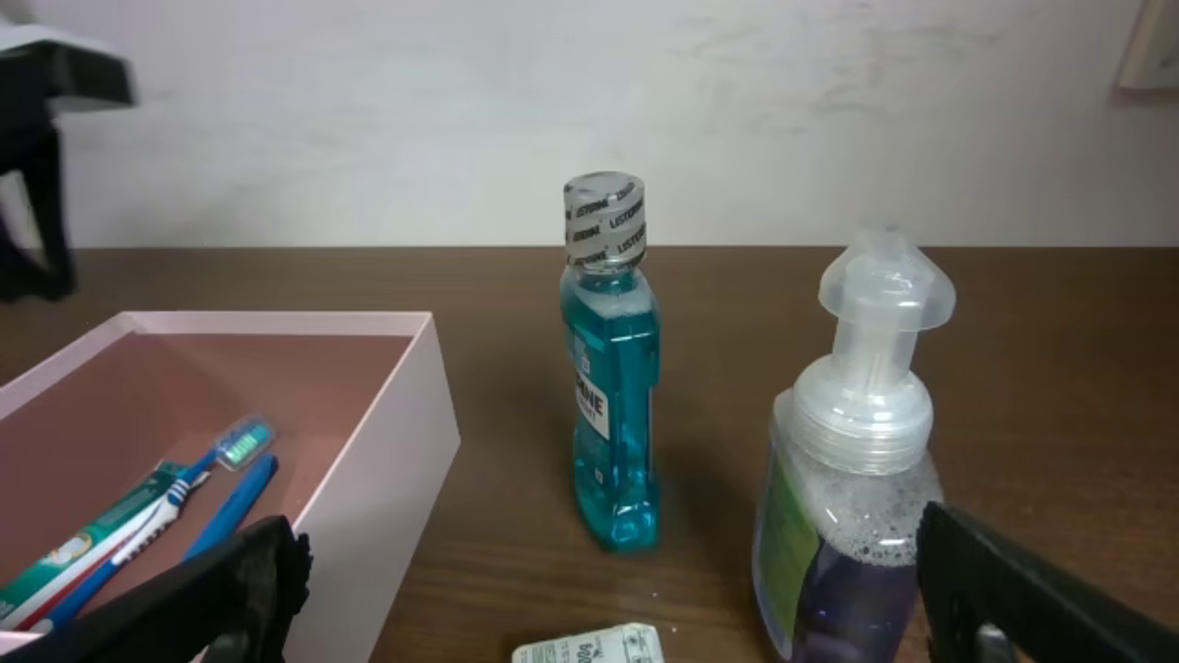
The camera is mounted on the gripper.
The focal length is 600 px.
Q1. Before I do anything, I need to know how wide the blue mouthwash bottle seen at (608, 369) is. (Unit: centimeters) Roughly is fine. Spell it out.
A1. Four centimetres.

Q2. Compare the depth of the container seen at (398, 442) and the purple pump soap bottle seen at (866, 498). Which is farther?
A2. The container.

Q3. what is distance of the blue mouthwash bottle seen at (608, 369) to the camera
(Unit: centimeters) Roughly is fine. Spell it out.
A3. Twenty-four centimetres.

